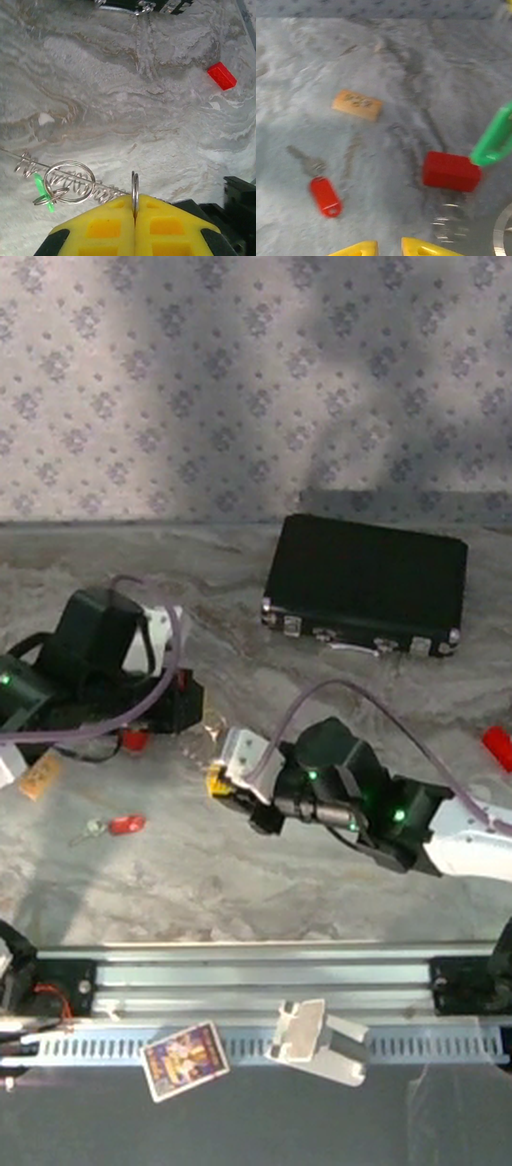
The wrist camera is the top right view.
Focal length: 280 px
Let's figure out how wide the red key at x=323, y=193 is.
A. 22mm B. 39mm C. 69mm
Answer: A
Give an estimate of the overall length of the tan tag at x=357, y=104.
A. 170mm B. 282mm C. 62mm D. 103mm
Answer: C
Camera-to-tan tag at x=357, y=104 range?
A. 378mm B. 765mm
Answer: A
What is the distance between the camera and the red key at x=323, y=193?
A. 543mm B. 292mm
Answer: B
